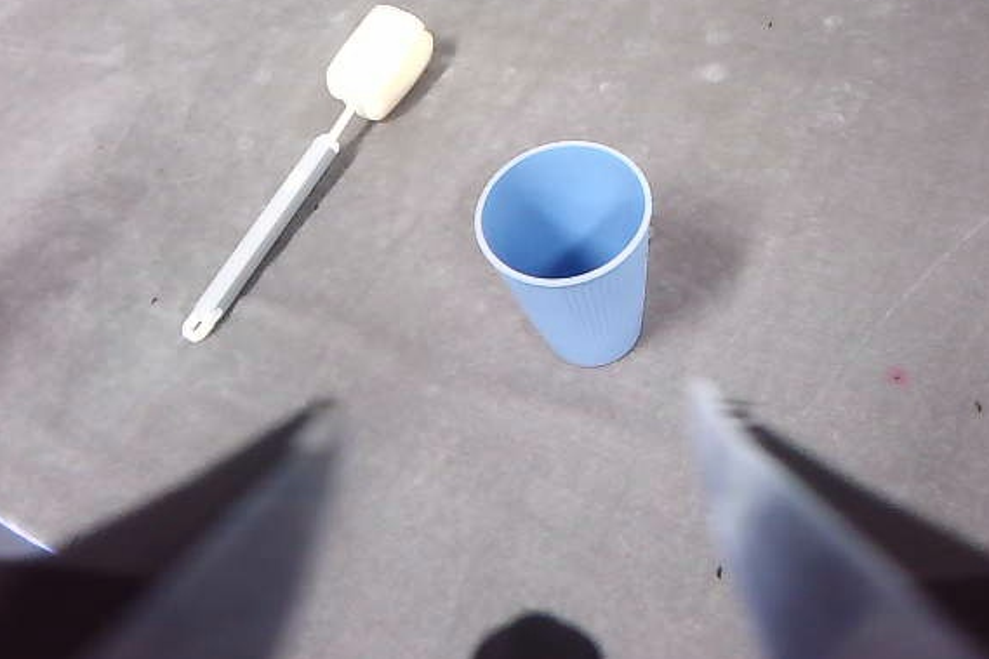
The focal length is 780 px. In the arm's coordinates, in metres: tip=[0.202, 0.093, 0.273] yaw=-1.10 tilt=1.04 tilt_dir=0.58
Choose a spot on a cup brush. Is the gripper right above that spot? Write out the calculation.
Cup brush: pixel (305, 190)
Going straight down, the gripper lands: below the image
Error right in the image ≈ -0.193 m
Error up in the image ≈ 0.301 m
Image right, in the arm's axes = (cos(yaw), sin(yaw)) = (cos(-1.10), sin(-1.10)) = (0.454, -0.891)
Image up, in the arm's axes = (-sin(yaw), cos(yaw)) = (0.891, 0.454)
Move = error right × image right + error up × image up = -0.193 × (0.454, -0.891) + 0.301 × (0.891, 0.454) = (0.181, 0.309) m
Target = tip + move = (0.202, 0.093) + (0.181, 0.309) = (0.383, 0.402) m
Length of the move = √(0.181² + 0.309²) = 0.358 m
Lined up (within 0.02 m)? 0.358 ≥ 0.02, so no
